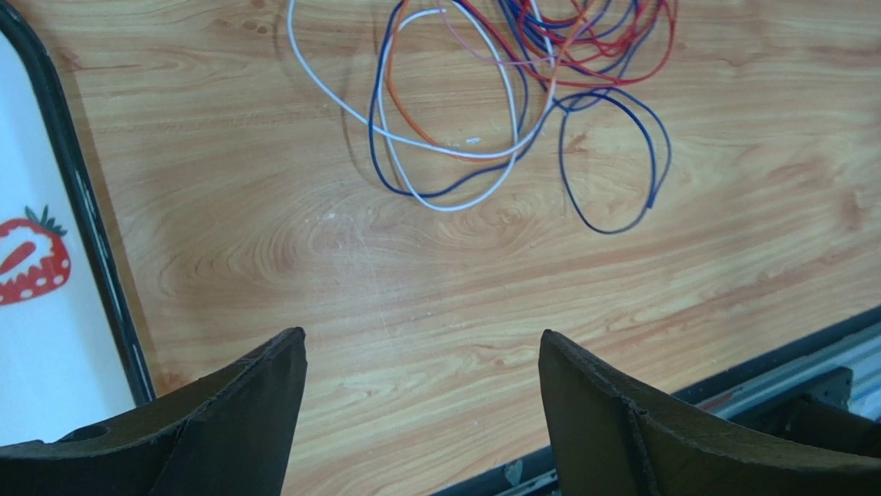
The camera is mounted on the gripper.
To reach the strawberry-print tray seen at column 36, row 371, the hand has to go left.
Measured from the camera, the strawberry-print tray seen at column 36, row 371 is 8.0 inches away.
